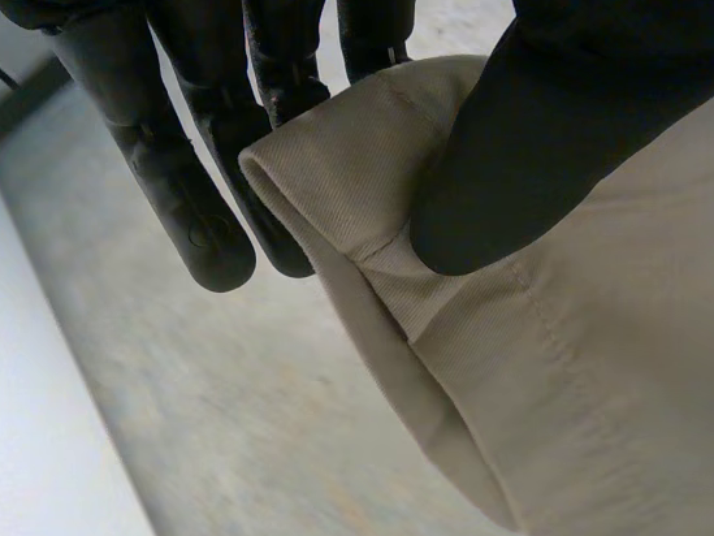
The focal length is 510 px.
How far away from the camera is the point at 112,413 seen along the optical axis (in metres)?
0.78

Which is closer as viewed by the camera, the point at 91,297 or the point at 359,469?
the point at 359,469

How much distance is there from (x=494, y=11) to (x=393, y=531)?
2.656 feet

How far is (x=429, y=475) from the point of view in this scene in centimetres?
57.9

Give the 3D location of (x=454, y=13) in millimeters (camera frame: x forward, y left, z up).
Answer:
(892, -169, 441)

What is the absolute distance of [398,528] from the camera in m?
0.57

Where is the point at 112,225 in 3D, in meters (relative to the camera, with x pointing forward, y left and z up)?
(0.955, 0.459, 0.079)

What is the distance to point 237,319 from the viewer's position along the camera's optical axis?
0.77 meters

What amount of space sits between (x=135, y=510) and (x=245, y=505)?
0.16 metres

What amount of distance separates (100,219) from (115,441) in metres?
0.43

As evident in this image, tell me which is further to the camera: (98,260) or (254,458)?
(98,260)

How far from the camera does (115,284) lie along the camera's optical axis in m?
0.89

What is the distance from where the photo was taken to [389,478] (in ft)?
1.95

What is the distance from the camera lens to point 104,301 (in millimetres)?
883

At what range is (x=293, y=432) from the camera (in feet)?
2.17

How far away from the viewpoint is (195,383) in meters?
0.75

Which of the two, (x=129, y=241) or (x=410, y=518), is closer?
(x=410, y=518)

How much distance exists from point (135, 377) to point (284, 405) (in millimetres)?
271

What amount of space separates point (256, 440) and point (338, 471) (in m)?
0.13

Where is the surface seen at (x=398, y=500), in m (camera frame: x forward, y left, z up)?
(0.580, -0.048, -0.268)

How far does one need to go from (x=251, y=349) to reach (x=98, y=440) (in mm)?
256
